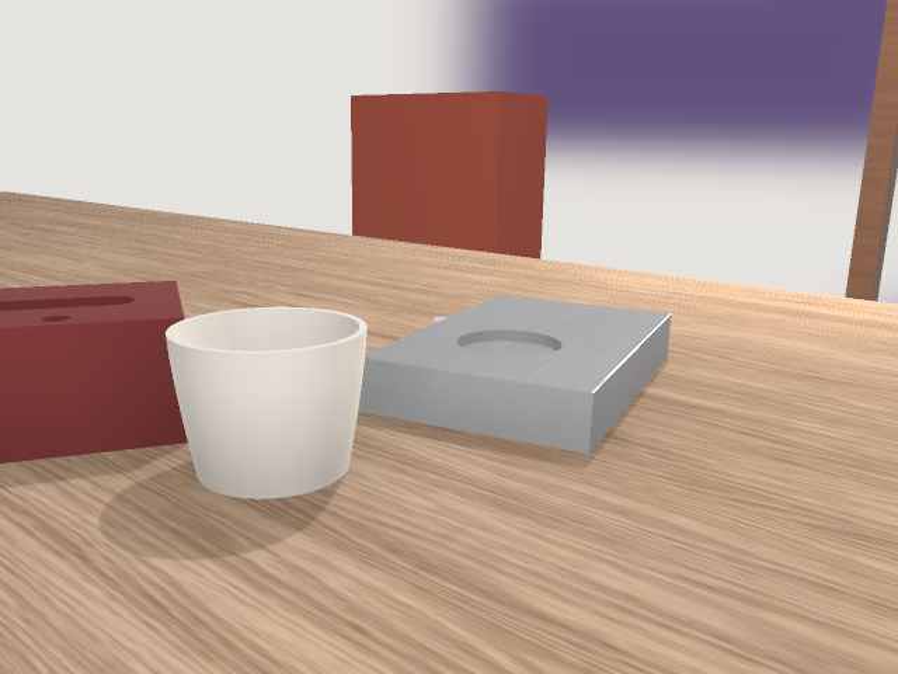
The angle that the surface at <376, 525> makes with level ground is 0 degrees.
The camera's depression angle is 14 degrees.
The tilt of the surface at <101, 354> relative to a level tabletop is 90 degrees.
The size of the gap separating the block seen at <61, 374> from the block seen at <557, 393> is 7 cm.
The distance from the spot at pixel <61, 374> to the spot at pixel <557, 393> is 17 cm.
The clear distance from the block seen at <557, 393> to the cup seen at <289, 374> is 3 cm.
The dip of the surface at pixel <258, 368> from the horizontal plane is 86 degrees.
